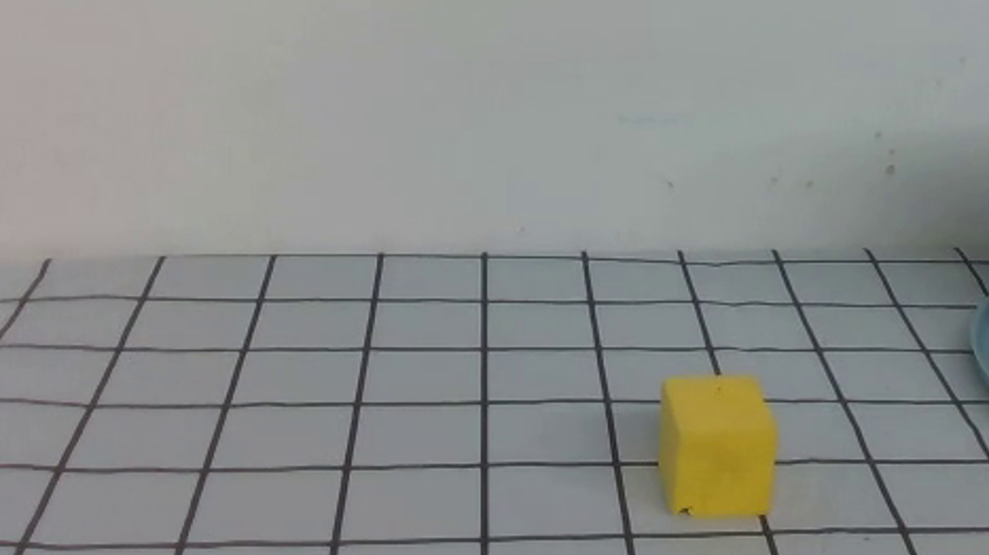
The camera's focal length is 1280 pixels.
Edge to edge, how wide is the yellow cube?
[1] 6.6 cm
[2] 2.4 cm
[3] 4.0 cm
3
